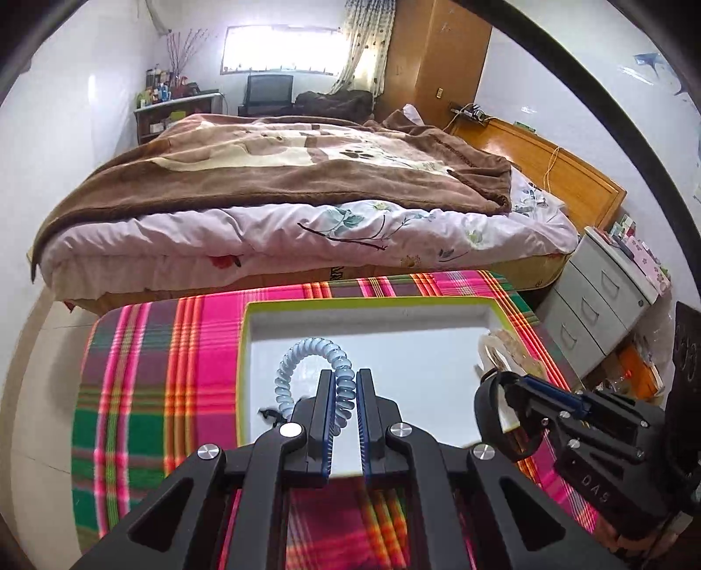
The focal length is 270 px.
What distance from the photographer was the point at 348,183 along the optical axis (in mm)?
693

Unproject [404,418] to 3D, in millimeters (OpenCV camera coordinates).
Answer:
(47, 93, 208)

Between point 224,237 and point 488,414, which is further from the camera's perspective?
point 224,237

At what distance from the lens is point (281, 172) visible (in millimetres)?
663

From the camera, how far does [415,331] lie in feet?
0.913

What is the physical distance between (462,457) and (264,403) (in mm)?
169

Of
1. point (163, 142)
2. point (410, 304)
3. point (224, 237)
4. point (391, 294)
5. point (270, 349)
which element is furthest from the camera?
point (163, 142)

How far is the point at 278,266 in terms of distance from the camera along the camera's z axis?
53.9cm

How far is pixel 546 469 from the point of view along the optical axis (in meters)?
0.177

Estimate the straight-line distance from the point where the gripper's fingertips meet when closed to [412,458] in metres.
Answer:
0.068

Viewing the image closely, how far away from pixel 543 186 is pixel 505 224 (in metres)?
0.835

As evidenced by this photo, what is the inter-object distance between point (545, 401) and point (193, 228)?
22.57 inches

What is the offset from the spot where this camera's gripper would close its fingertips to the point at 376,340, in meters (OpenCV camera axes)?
(0.028, -0.001, 0.132)

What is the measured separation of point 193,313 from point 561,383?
17.58 inches

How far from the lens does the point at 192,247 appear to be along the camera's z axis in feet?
1.503

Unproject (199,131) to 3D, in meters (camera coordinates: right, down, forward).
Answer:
(-0.560, -0.659, 0.741)

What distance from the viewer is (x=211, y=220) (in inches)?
18.38

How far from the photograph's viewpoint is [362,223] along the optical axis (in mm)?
551

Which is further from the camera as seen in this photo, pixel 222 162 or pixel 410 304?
pixel 222 162

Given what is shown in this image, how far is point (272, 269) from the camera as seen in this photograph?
0.541 meters

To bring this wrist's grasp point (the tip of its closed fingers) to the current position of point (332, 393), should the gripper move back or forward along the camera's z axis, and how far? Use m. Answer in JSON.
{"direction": "back", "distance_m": 0.024}

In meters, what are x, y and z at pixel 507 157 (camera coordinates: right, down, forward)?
(1.035, -0.966, 1.323)

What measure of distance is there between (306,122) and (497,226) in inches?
54.49

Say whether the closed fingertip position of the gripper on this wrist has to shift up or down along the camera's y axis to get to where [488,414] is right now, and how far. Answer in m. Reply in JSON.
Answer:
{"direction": "down", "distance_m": 0.029}

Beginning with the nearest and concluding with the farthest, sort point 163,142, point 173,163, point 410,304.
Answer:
point 410,304, point 173,163, point 163,142

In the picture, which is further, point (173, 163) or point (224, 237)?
point (173, 163)

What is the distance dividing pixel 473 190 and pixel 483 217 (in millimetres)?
285
